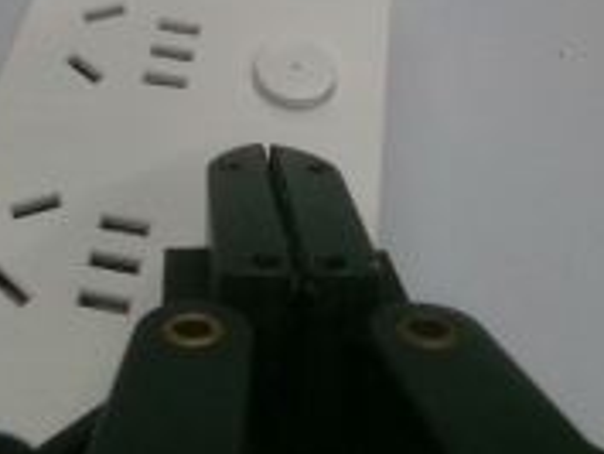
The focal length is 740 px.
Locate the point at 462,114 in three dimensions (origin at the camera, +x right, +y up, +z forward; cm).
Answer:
(3.6, 2.6, 17.4)

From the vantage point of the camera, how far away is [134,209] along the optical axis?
114 millimetres

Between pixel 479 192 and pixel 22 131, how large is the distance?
0.096 meters

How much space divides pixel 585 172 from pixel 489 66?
0.033m

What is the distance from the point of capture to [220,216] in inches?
3.43

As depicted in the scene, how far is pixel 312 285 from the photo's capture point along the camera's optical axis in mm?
78

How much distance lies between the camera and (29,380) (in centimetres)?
9.9

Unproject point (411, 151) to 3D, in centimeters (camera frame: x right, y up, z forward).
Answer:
(2.3, 1.7, 16.7)

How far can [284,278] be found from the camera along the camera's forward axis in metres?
0.079

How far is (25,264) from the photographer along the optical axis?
4.20 inches

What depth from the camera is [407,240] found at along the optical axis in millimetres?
156

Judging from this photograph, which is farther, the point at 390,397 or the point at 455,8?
the point at 455,8

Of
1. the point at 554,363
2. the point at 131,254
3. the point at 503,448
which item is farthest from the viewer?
the point at 554,363

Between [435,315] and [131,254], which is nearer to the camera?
[435,315]

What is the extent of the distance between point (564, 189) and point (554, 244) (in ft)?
0.048

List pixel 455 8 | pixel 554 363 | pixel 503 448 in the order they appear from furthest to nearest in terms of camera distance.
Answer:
pixel 455 8
pixel 554 363
pixel 503 448

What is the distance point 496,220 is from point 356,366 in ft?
0.305

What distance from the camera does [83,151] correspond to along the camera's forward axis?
118 millimetres

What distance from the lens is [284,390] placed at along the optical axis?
0.264ft

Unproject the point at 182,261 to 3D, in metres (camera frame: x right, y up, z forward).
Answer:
(-0.015, -0.004, 0.090)

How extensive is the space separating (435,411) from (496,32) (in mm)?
145

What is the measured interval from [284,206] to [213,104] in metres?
0.042

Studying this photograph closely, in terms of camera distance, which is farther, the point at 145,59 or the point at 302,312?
the point at 145,59
